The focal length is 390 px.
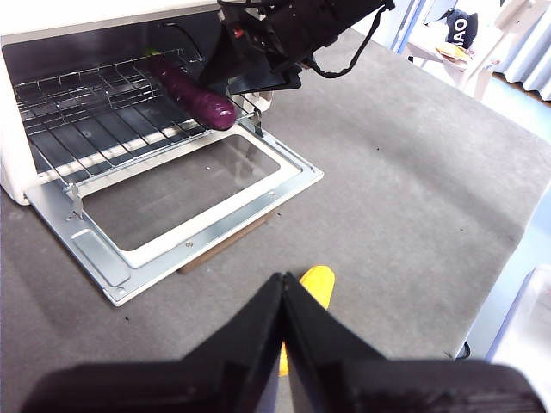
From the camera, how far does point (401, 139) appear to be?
27.03 inches

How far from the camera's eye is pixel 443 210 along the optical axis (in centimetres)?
58.0

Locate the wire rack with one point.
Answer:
(94, 112)

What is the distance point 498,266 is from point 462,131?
0.326m

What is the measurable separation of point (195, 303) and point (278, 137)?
311 mm

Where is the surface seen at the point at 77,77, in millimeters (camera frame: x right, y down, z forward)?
(-293, -187, 564)

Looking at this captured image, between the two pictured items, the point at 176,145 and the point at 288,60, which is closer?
the point at 288,60

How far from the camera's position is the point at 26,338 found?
0.335 metres

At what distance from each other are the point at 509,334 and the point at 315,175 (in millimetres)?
292

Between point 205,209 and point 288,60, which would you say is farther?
point 205,209

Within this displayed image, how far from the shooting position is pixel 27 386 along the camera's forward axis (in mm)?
311

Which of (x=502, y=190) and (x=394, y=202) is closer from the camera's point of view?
(x=394, y=202)

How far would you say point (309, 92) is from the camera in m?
0.725

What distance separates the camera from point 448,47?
186.0 centimetres

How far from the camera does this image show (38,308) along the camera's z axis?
1.163 ft

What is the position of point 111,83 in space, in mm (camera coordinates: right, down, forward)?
(-249, -180, 574)

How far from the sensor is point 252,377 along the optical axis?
7.6 centimetres

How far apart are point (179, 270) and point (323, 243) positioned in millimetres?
176
